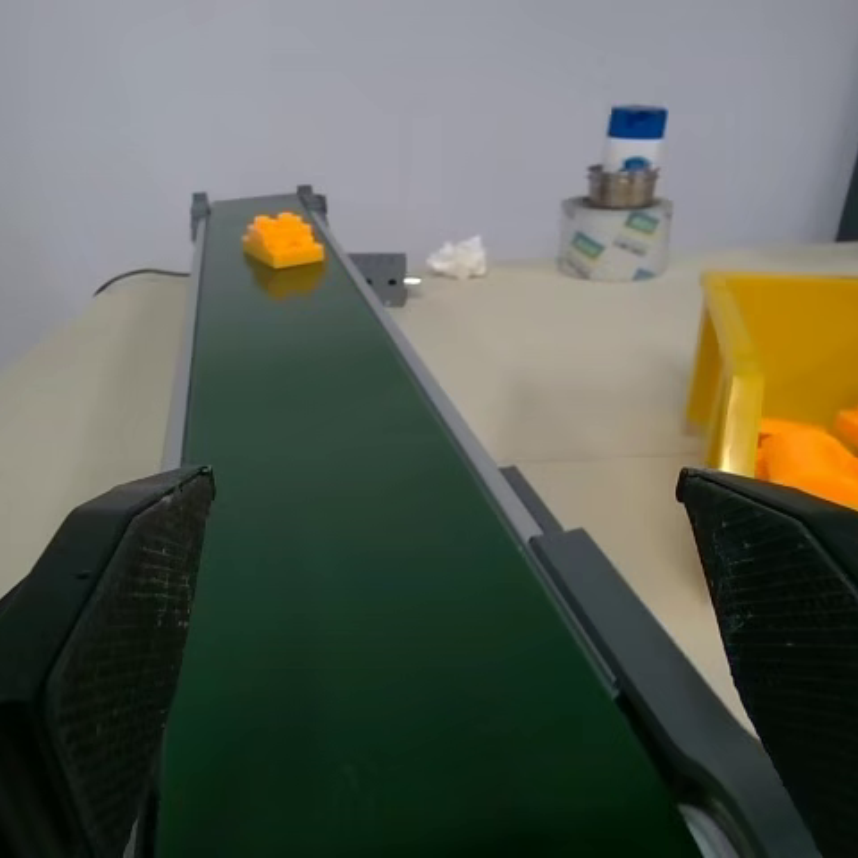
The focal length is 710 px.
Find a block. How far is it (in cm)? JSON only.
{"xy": [283, 236], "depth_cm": 44.6}
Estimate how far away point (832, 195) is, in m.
0.909
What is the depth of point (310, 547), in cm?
17.0
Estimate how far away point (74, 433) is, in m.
0.396
